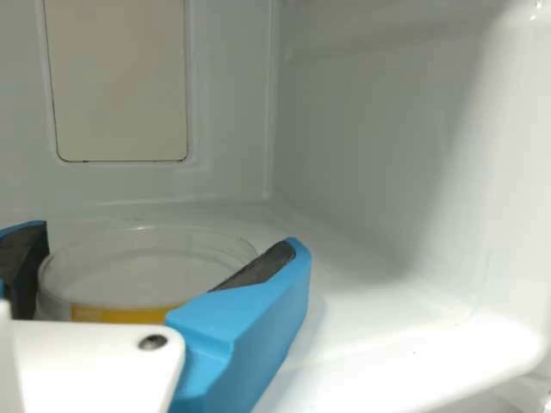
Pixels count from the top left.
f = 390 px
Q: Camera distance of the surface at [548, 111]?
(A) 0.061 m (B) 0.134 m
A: B
